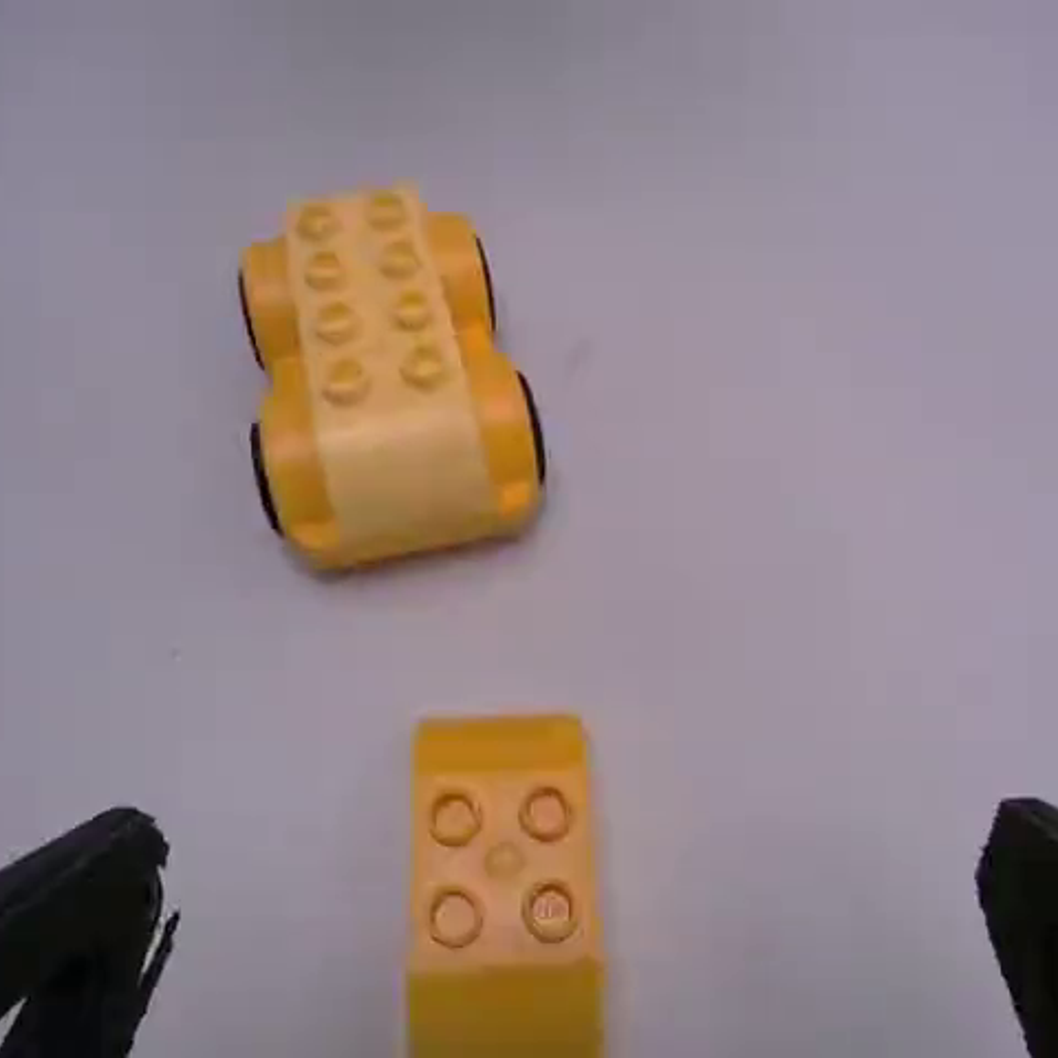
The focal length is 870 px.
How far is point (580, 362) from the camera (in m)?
0.230
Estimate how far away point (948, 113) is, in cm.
29.2
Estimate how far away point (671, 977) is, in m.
0.158
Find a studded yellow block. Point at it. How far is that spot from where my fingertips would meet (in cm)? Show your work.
Where the fingertips would meet: pixel (577, 856), depth ≈ 9.5 cm
Studded yellow block: pixel (508, 935), depth ≈ 13.8 cm
Forward = object depth − fingertip depth = 13.8 − 9.5 = 4.3 cm
Right of the fingertips ≈ -1.1 cm
Down from the fingertips ≈ 2.9 cm
Straight-line distance = √(forward² + right² + down²) = √(4.3² + (-1.1)² + 2.9²) = 5.3 cm
